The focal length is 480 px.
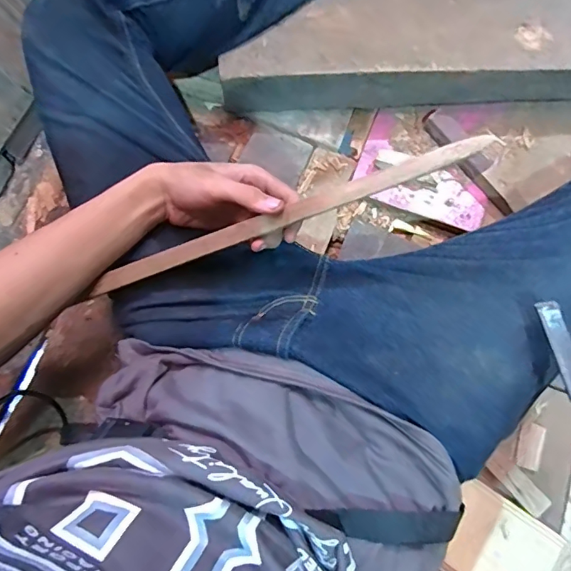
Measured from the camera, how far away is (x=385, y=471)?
38.3cm

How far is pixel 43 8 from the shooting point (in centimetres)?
49.3

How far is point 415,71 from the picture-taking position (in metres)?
0.597

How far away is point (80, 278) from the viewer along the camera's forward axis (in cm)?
41.3

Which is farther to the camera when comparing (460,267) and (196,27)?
(196,27)

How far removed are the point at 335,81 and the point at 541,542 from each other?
597 millimetres

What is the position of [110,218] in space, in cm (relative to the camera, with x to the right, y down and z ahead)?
(-15.2, -5.8, 41.5)

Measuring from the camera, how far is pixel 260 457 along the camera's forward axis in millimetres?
336

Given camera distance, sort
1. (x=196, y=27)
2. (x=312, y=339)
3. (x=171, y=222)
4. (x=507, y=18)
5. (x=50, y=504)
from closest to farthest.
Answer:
(x=50, y=504) → (x=312, y=339) → (x=171, y=222) → (x=196, y=27) → (x=507, y=18)

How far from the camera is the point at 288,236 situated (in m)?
0.414

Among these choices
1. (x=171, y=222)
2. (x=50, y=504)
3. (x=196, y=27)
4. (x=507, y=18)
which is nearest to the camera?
(x=50, y=504)

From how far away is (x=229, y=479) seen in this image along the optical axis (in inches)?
11.93

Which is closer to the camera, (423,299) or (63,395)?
(423,299)

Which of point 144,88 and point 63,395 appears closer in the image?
point 144,88

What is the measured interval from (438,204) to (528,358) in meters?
0.295

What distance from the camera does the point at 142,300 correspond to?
1.505ft

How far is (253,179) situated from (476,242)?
0.804 ft

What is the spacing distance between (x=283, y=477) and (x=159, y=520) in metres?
0.086

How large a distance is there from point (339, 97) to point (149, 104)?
0.278m

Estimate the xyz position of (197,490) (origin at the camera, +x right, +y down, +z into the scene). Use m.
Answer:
(-0.056, 0.129, 0.301)

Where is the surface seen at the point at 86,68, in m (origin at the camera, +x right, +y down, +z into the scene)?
(-0.196, -0.213, 0.470)

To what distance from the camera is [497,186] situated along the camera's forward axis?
0.644m

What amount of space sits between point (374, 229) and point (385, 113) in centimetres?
17.1
